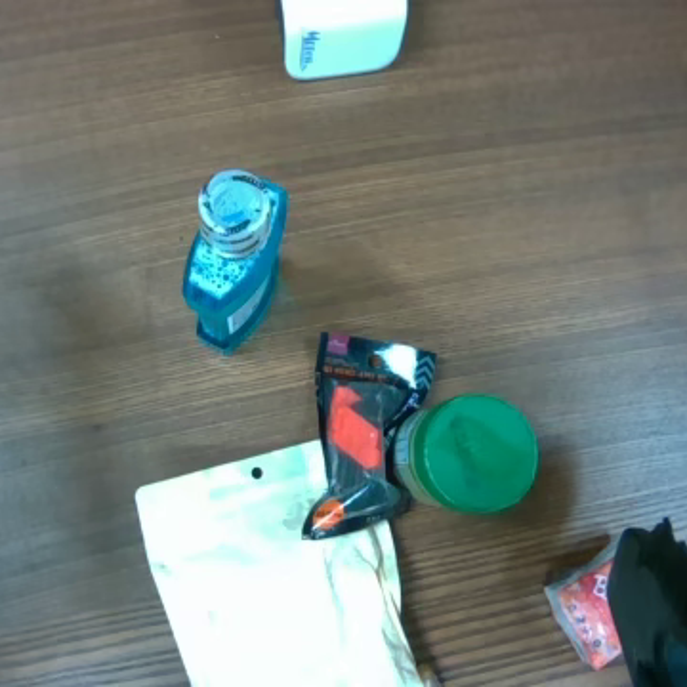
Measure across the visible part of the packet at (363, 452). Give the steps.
True size ~ 12.4 cm
Edge pixels: (352, 531), (379, 342)
Apparent size = sqrt((379 - 352)**2 + (531 - 342)**2) = 191 px
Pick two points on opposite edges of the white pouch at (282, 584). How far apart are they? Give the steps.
True size ~ 14.2 cm
Edge pixels: (168, 613), (395, 556)
Apparent size = sqrt((395 - 168)**2 + (613 - 556)**2) = 234 px
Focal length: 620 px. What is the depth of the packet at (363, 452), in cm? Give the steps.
Depth = focal length * true size / apparent size = 620 * 12.4 / 191 = 40.3 cm
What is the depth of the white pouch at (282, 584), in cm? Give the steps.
Depth = focal length * true size / apparent size = 620 * 14.2 / 234 = 37.6 cm
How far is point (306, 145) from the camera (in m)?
0.468
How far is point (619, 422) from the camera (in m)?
0.439
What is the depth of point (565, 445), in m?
0.434
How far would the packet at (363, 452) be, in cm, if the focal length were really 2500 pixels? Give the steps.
Depth = focal length * true size / apparent size = 2500 * 12.4 / 191 = 162.3 cm
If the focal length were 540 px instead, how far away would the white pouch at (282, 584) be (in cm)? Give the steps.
Depth = focal length * true size / apparent size = 540 * 14.2 / 234 = 32.8 cm
